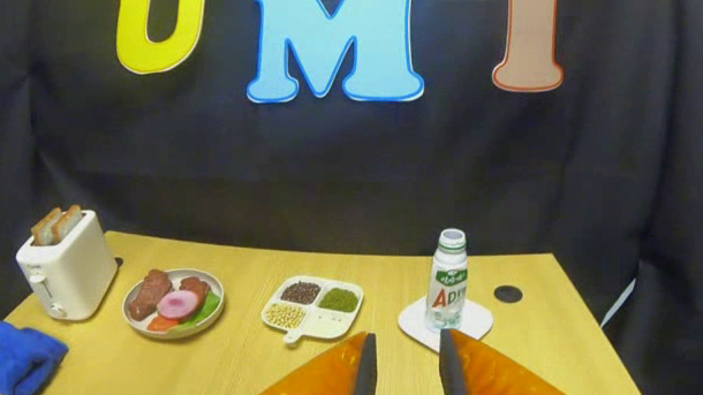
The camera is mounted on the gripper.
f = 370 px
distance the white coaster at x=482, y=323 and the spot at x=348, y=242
33.2 cm.
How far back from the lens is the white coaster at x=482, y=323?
53.9 cm.
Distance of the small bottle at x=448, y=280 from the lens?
48.9 cm.
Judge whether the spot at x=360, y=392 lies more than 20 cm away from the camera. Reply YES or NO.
NO.
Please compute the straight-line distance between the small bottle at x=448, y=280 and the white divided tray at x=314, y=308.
23.8 cm.
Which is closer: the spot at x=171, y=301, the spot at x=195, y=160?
The spot at x=171, y=301.
